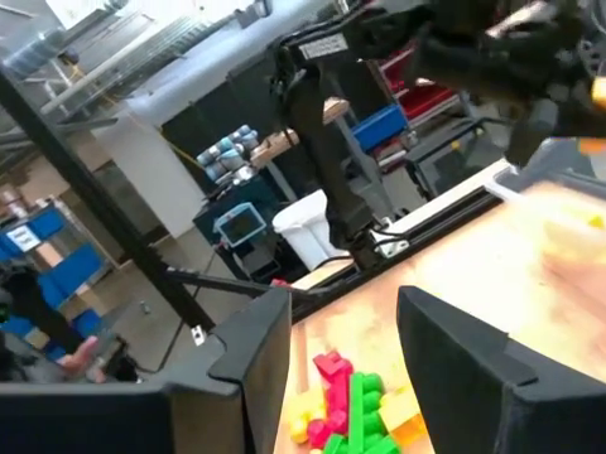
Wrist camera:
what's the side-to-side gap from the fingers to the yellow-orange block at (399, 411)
Just about 91 millimetres right.

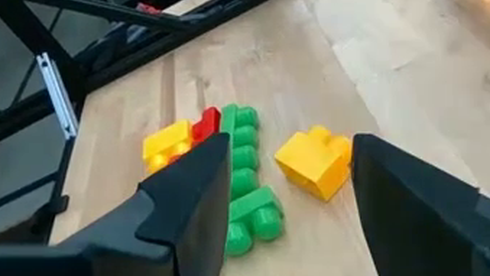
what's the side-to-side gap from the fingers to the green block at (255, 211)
Just about 8 millimetres left.

